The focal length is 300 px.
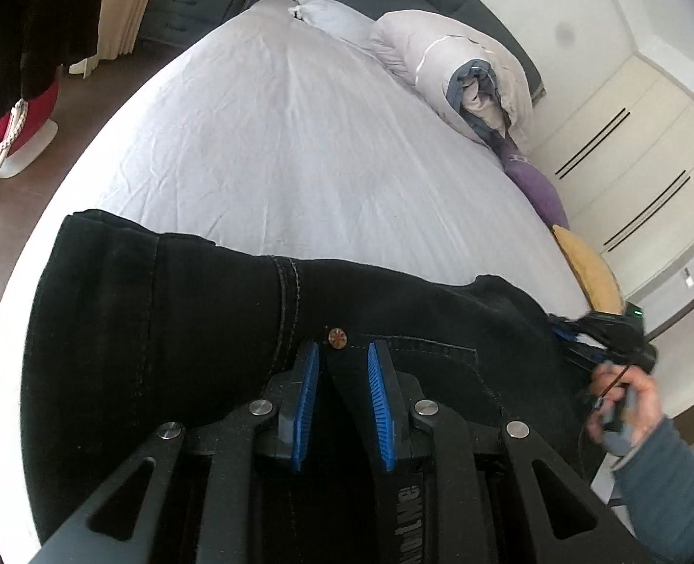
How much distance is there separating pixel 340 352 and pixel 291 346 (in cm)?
2.3

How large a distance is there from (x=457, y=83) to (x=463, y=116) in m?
0.13

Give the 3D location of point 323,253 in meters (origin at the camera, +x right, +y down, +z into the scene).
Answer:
(-0.017, -0.020, 0.214)

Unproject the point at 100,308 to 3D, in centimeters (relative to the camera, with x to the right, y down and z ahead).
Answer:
(-9.2, 1.0, 8.5)

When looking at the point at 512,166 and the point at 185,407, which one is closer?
the point at 185,407

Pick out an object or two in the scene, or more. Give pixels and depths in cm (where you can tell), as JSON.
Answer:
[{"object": "purple cushion", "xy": [538, 186], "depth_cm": 99.6}, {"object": "white bed sheet", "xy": [278, 142]}, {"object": "rolled white duvet", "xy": [469, 79], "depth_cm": 79.0}, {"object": "yellow cushion", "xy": [588, 270]}, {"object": "copper rivet", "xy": [337, 336], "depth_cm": 13.7}, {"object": "pillow", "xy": [331, 15]}]

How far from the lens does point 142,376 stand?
87 millimetres

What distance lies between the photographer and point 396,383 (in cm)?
9.3

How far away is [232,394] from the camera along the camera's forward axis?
10.5cm

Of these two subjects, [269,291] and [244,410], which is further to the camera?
[269,291]

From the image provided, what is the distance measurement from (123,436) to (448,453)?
0.10 metres

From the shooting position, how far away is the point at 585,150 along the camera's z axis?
1.80m

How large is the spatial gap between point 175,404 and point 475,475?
3.89 inches

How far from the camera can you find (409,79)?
0.94 metres

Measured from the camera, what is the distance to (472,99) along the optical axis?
2.768 feet

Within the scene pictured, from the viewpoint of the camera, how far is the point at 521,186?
100.1 cm

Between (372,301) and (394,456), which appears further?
(372,301)

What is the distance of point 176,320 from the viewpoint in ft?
0.33
